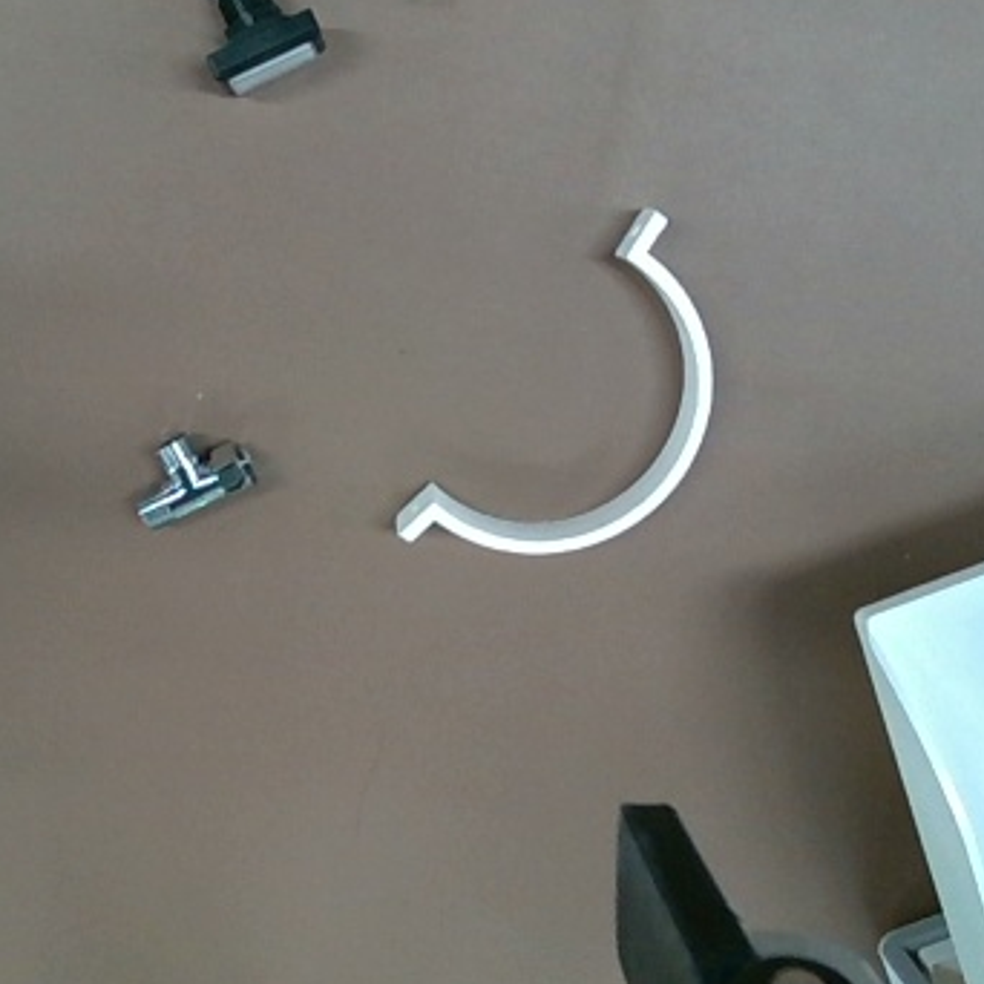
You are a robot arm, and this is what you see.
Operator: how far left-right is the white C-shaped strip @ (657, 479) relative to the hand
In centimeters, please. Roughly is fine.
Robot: Right: 15 centimeters
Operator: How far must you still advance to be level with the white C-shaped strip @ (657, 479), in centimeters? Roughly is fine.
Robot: 38 centimeters
